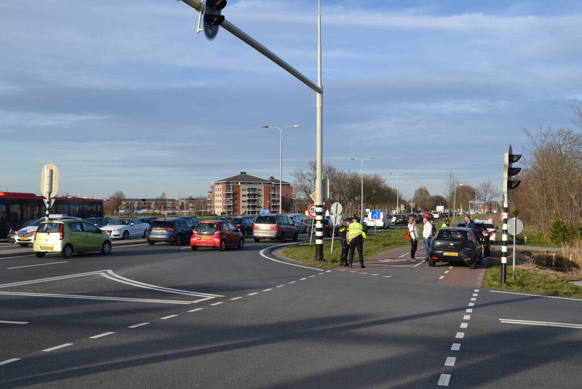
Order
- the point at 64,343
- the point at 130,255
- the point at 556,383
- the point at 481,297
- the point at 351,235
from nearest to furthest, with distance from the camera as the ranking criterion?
1. the point at 556,383
2. the point at 64,343
3. the point at 481,297
4. the point at 351,235
5. the point at 130,255

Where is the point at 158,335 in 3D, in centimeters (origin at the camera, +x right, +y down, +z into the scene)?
(-194, 206, 827)

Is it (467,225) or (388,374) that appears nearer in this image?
(388,374)

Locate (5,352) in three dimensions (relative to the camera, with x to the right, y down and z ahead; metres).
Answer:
(-3.60, 2.00, 7.13)

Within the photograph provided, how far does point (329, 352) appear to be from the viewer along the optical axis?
24.0ft

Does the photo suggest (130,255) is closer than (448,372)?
No

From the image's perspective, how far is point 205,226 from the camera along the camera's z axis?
91.7ft

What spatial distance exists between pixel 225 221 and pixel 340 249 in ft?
20.1

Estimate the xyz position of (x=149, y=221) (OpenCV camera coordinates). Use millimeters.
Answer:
(-11338, 2140, 45219)

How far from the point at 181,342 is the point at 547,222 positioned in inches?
1560

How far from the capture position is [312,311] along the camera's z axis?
10531 millimetres

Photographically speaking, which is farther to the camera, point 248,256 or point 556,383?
point 248,256

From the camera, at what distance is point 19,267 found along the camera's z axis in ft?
61.5

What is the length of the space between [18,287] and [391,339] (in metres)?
9.58

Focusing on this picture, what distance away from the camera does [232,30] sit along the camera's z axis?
37.7 feet

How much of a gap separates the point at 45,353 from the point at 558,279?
1586 centimetres

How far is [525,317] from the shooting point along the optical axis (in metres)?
10.4

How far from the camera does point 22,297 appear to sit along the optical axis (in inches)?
469

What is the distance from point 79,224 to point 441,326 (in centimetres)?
1809

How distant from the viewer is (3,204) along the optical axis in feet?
120

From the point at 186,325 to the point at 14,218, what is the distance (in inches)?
1297

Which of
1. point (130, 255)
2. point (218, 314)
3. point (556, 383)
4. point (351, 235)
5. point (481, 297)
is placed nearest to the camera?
point (556, 383)

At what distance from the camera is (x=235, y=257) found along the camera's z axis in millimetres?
23750
